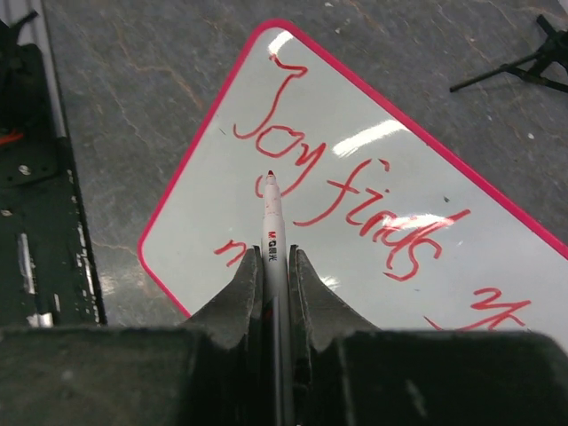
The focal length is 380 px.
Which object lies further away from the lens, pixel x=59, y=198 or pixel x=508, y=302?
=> pixel x=59, y=198
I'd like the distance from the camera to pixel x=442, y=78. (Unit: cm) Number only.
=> 50.7
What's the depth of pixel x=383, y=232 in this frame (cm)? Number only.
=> 27.8
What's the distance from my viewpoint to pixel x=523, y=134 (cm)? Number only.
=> 48.3
